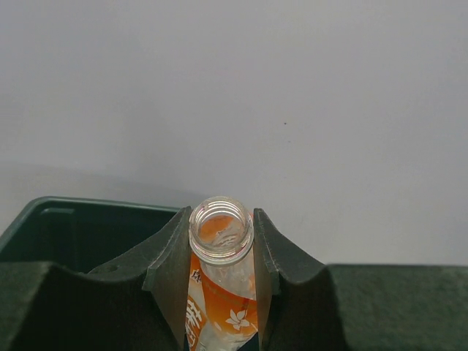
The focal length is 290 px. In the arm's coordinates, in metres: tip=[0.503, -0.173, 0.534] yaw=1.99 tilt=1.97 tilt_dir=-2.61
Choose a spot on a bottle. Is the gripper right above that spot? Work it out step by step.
Bottle: pixel (221, 224)
Going straight down, the gripper lands at: (223, 215)
Gap right in the picture ≈ 0.000 m
Gap up in the picture ≈ -0.004 m
Picture right, in the arm's axes = (cos(yaw), sin(yaw)) = (cos(1.99), sin(1.99)) = (-0.407, 0.913)
Picture up, in the arm's axes = (-sin(yaw), cos(yaw)) = (-0.913, -0.407)
Move = gap right × picture right + gap up × picture up = 0.000 × (-0.407, 0.913) + (-0.004) × (-0.913, -0.407) = (0.004, 0.002) m
Goal = tip + move = (0.503, -0.173) + (0.004, 0.002) = (0.507, -0.171) m
Distance to move = √(0.004² + 0.002²) = 0.004 m
Lined up (within 0.02 m)? 0.004 < 0.02, so yes
